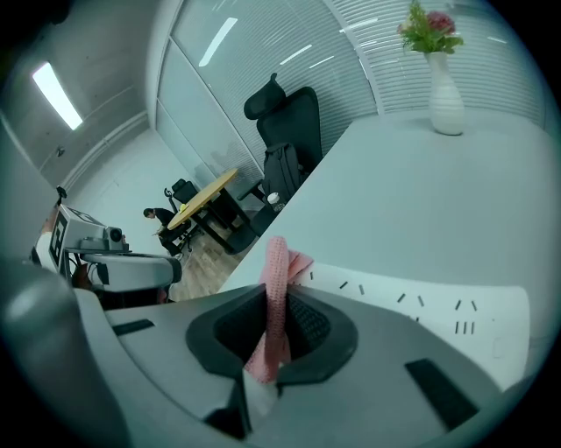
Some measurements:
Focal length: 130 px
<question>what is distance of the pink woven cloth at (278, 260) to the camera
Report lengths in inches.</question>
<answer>approx. 3.6 inches</answer>
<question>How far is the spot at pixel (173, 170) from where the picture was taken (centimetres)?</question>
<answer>approx. 246.8 centimetres</answer>
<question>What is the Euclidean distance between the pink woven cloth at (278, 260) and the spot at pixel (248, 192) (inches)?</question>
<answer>approx. 36.7 inches</answer>
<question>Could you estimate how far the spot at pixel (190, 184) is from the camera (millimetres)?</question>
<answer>approx. 2690 millimetres</answer>
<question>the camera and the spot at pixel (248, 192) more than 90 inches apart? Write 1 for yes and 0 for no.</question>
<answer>0</answer>
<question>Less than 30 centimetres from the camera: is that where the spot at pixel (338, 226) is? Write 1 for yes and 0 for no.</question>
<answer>1</answer>
